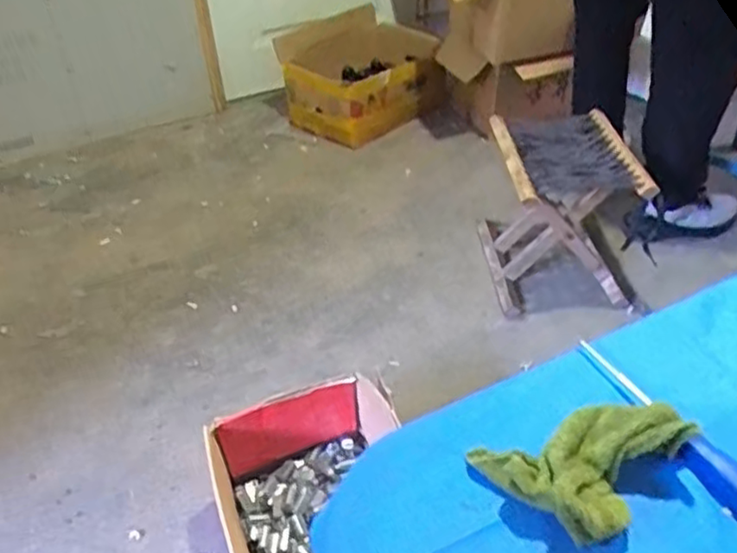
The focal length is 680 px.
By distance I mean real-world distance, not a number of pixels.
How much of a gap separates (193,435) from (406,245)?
0.665 meters

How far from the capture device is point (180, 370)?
4.431 ft

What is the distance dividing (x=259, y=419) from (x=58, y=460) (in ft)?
1.371

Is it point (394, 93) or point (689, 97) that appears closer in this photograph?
point (689, 97)

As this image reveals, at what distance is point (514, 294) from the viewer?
144.9cm

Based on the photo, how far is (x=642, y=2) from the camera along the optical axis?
1.404m

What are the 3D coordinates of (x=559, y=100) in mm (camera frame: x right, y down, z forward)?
(553, -509, 1957)

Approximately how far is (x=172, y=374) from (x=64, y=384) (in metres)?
0.216

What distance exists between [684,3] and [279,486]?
110.0 cm

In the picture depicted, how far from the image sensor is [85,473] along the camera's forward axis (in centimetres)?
117.6

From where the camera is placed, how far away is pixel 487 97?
195.8cm

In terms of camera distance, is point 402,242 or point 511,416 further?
point 402,242

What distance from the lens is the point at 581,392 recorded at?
0.477 metres

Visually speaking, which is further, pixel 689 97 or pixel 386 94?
pixel 386 94

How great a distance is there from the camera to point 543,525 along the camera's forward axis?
40.1 centimetres

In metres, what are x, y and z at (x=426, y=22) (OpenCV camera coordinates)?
(0.199, -0.875, 2.324)

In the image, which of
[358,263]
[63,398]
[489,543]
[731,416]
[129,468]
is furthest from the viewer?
[358,263]

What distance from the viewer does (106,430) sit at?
1251mm

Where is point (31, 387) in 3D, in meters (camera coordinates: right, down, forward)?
(-0.676, 0.223, 1.357)

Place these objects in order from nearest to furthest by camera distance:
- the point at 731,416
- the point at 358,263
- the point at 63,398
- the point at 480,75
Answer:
the point at 731,416 → the point at 63,398 → the point at 358,263 → the point at 480,75

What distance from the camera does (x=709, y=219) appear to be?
160.7cm

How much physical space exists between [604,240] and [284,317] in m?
0.747

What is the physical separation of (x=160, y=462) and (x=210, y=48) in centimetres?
184.8
